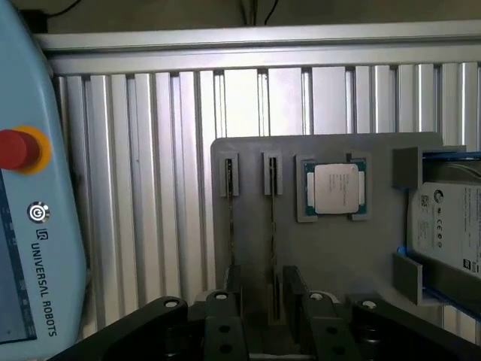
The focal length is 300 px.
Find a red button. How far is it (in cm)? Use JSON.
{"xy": [19, 147], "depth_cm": 20.9}
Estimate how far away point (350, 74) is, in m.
0.270
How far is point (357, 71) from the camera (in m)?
0.267
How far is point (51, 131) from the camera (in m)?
0.228
